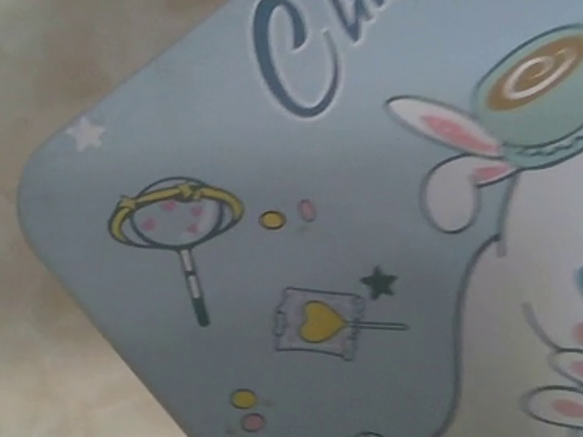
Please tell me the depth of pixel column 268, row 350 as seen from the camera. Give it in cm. 10.5 centimeters
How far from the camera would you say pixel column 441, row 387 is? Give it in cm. 10.8 centimeters
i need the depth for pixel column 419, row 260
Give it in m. 0.110 meters
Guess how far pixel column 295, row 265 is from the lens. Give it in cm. 10.7 centimeters
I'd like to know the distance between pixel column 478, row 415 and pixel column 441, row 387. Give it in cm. 0.8 centimeters
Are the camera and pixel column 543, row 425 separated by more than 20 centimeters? No
